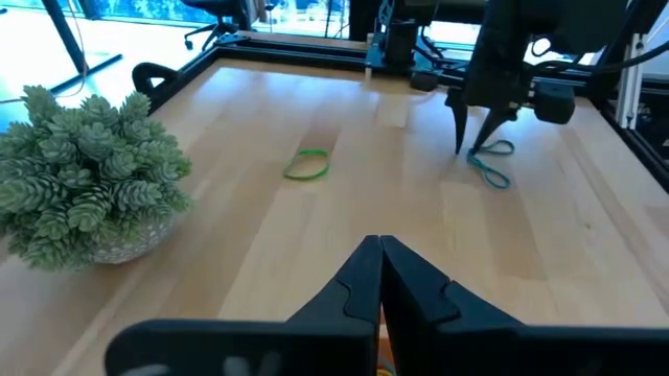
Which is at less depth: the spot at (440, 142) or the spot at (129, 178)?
the spot at (129, 178)
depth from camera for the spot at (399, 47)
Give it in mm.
619 mm
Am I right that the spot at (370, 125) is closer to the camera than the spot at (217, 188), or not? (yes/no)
no
